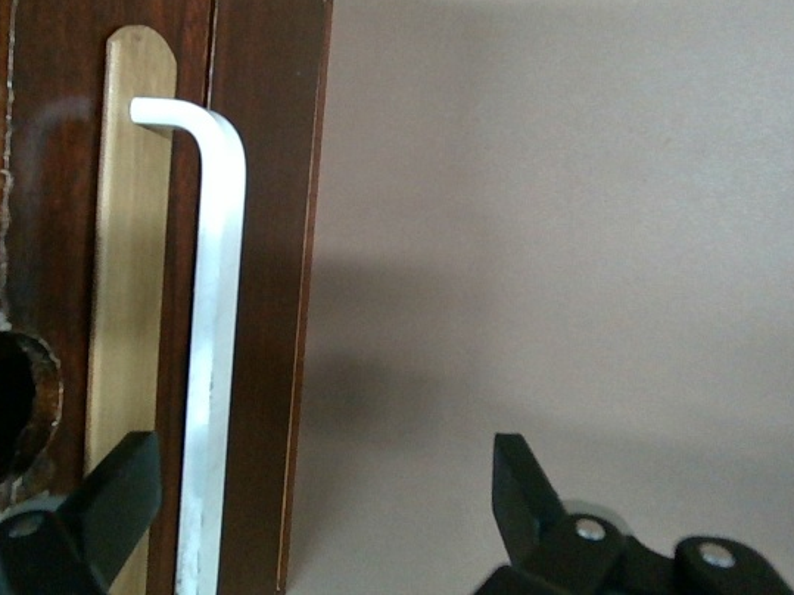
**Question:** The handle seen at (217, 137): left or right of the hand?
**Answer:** Left

